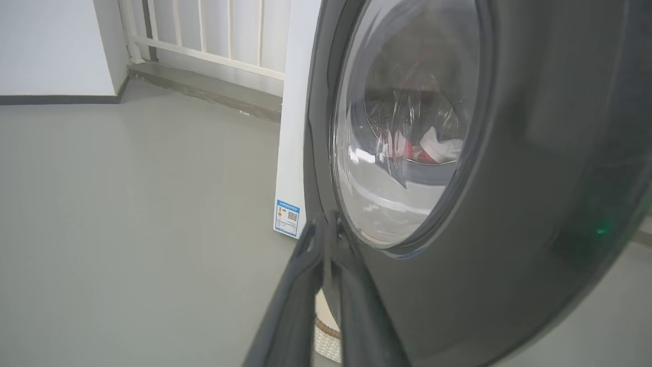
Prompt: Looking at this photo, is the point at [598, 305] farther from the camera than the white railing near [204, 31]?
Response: no

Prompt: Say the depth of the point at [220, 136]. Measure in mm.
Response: 1103 mm

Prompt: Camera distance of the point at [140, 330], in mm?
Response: 489 mm

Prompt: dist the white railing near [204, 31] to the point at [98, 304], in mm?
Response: 1119 mm

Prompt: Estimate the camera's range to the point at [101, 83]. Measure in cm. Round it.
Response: 108 cm

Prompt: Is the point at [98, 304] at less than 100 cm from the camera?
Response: yes

